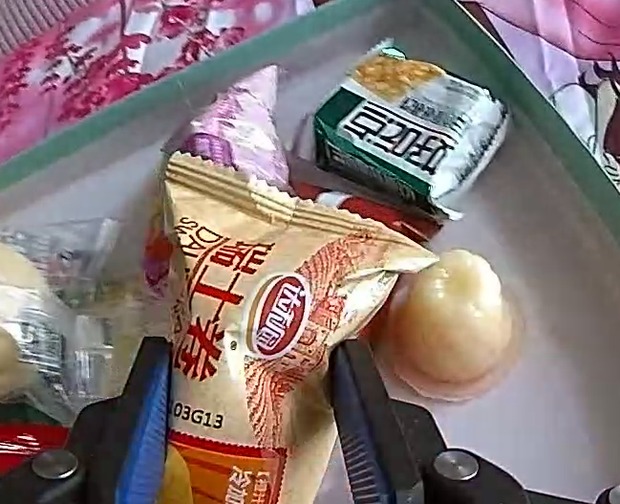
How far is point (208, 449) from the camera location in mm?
103

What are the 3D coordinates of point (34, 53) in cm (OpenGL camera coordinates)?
(-18.1, 13.0, -34.3)

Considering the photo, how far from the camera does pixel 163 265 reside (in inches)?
7.22

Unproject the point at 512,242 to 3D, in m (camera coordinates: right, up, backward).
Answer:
(0.073, 0.002, -0.204)

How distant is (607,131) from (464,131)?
69mm

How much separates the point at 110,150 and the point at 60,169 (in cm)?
2.8

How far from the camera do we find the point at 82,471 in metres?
0.07

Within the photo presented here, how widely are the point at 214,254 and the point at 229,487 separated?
4.6 centimetres

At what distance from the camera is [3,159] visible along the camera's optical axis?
29.9 centimetres

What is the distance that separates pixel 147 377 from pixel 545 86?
21.0 cm

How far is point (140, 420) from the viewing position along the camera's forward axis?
88 mm

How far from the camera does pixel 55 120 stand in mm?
300

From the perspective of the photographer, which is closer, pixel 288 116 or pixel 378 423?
pixel 378 423

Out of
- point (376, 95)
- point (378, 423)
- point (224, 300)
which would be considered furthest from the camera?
point (376, 95)

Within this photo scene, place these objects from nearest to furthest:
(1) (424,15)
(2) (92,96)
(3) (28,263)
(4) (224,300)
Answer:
1. (4) (224,300)
2. (3) (28,263)
3. (1) (424,15)
4. (2) (92,96)

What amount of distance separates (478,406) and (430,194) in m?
0.07

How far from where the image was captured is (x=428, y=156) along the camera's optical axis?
198 millimetres

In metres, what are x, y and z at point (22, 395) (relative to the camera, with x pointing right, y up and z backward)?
(-0.099, -0.052, -0.185)

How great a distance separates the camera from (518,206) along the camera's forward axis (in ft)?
0.69

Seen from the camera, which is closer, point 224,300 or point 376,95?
point 224,300

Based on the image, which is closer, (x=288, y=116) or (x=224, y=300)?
(x=224, y=300)

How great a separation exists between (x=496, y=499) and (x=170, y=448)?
0.196 feet

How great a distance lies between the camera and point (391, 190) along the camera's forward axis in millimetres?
207
